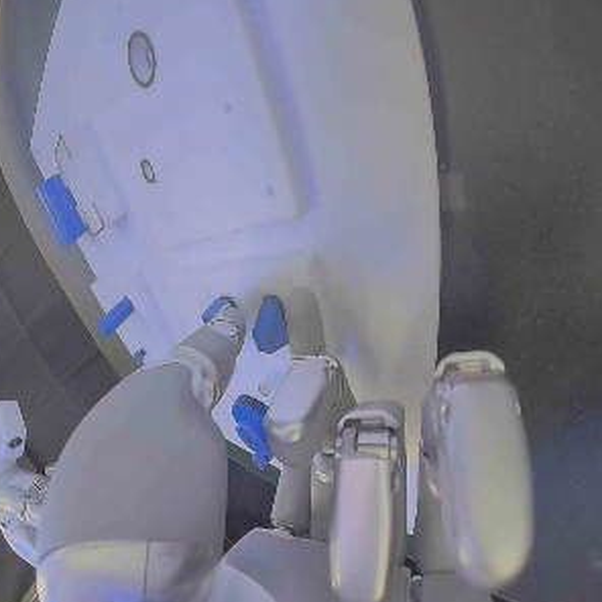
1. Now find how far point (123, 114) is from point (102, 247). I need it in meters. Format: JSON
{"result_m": 0.153}
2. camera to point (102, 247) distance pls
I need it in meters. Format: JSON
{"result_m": 0.237}
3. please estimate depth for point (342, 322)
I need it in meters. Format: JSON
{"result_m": 0.130}
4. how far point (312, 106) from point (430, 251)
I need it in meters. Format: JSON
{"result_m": 0.057}
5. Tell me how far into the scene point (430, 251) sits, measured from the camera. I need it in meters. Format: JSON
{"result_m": 0.095}
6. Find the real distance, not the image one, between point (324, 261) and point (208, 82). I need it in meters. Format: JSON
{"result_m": 0.076}
